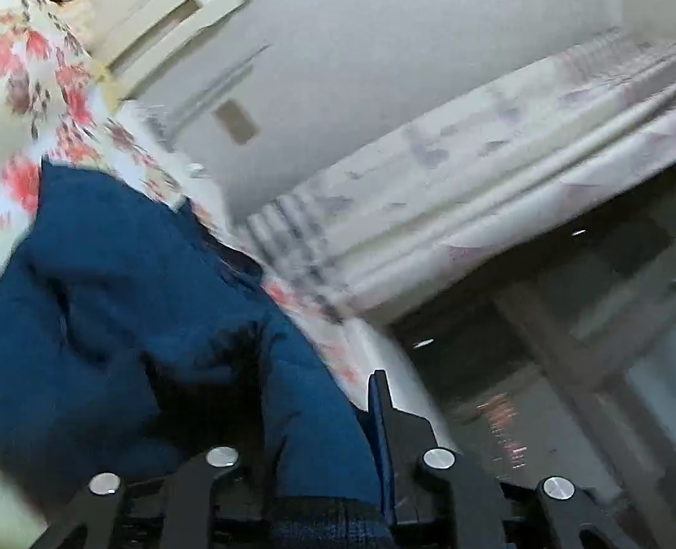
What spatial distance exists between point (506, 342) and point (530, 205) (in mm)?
618

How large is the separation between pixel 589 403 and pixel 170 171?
4.709 feet

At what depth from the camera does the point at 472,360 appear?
134.3 centimetres

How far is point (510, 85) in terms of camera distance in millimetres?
1217

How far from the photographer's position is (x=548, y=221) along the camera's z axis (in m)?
0.90

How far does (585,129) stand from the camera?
96.5 cm

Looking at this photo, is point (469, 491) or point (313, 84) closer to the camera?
point (469, 491)

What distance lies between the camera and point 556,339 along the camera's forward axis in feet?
3.78

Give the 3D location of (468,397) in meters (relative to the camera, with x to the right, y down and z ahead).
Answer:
(0.474, 0.444, 1.311)

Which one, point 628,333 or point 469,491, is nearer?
point 469,491

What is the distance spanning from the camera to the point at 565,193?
86.9 cm

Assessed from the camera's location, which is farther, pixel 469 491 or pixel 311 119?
pixel 311 119

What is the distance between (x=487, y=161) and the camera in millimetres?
1038

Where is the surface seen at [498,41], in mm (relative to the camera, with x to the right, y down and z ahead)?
(631, -929, 1247)

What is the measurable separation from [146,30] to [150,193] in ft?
2.68

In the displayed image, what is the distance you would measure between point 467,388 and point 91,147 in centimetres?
133.6

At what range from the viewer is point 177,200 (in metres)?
0.57
